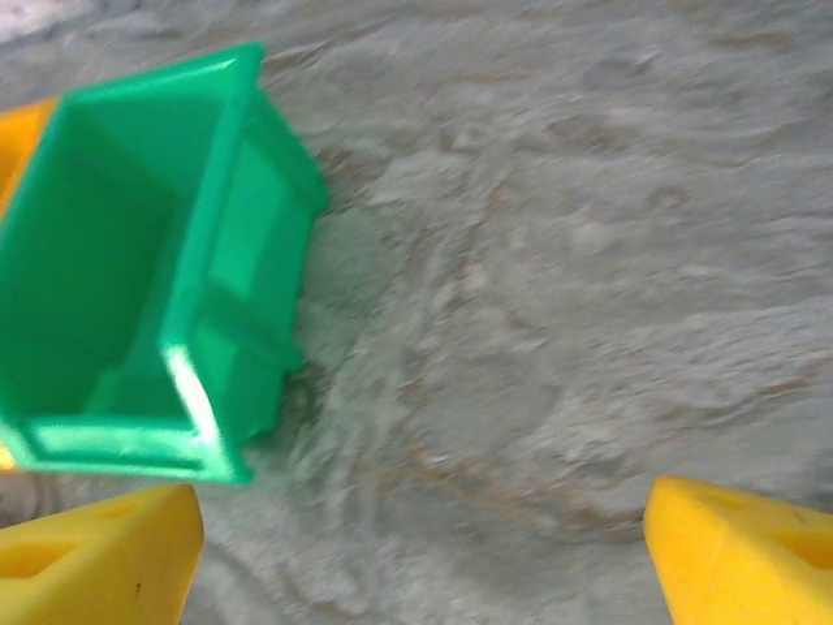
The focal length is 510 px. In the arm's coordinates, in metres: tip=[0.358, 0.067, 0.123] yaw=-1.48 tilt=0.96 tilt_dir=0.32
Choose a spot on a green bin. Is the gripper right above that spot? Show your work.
Green bin: at (169, 198)
Going straight down, the gripper lands at: (517, 539)
Gap right in the image ≈ -0.187 m
Gap up in the image ≈ 0.197 m
Image right, in the arm's axes = (cos(yaw), sin(yaw)) = (cos(-1.48), sin(-1.48)) = (0.091, -0.996)
Image up, in the arm's axes = (-sin(yaw), cos(yaw)) = (0.996, 0.091)
Move = gap right · image right + gap up · image up = -0.187 · (0.091, -0.996) + 0.197 · (0.996, 0.091) = (0.179, 0.204) m
Goal = tip + move = (0.358, 0.067) + (0.179, 0.204) = (0.537, 0.271) m
Distance to move = √(0.179² + 0.204²) = 0.271 m
Lined up (within 0.02 m)? 0.271 ≥ 0.02, so no
